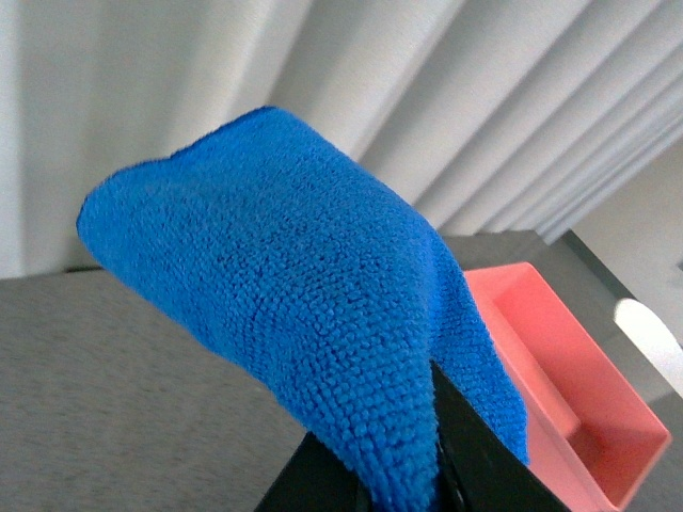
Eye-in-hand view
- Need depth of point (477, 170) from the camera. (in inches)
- About 26.8 in from the camera.
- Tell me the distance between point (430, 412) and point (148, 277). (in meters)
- Roughly 0.077 m.
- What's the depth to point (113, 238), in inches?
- It's about 4.5 in away.
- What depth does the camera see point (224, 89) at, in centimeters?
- I'd say 35.4 cm.
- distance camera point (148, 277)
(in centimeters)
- Roughly 10.8 cm from the viewpoint.
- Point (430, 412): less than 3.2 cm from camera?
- Nope.
